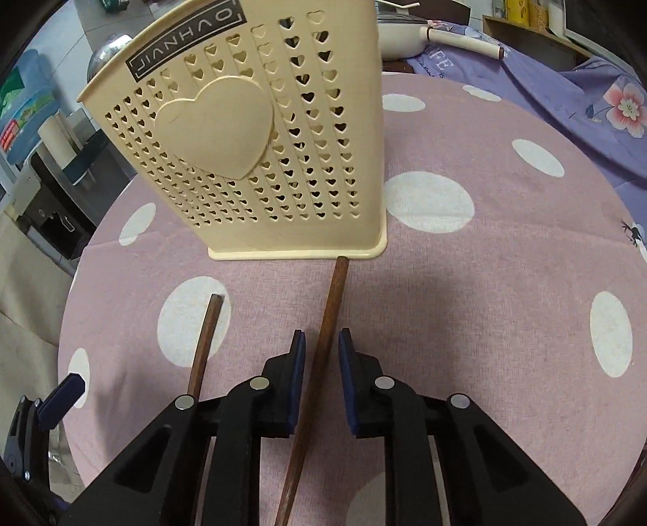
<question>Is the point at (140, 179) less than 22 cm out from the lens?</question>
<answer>no</answer>
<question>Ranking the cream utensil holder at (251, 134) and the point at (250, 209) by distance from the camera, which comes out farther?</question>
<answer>Looking at the cream utensil holder at (251, 134) and the point at (250, 209), the one further back is the point at (250, 209).</answer>
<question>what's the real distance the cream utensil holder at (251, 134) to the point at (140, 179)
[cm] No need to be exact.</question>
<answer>The actual distance between the cream utensil holder at (251, 134) and the point at (140, 179) is close to 39 cm.</answer>
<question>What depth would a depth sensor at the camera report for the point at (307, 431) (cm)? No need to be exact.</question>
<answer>The distance between the lens and the point at (307, 431) is 11 cm.</answer>
